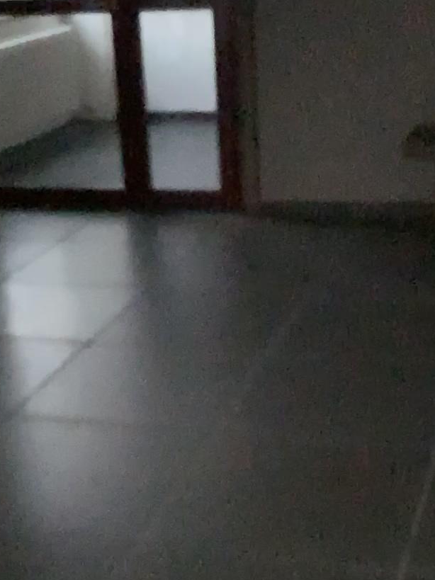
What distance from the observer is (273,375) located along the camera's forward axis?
12.6 ft

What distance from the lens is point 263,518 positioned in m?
2.93

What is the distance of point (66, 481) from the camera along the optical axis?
3.18m

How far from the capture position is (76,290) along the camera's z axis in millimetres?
4771

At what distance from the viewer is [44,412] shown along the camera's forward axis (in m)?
3.64
